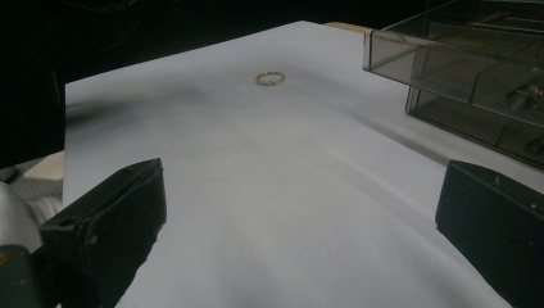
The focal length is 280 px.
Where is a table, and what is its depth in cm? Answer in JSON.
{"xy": [257, 193], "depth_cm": 21.5}
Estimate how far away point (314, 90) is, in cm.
34.7
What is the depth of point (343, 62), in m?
0.412
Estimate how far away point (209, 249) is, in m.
0.179
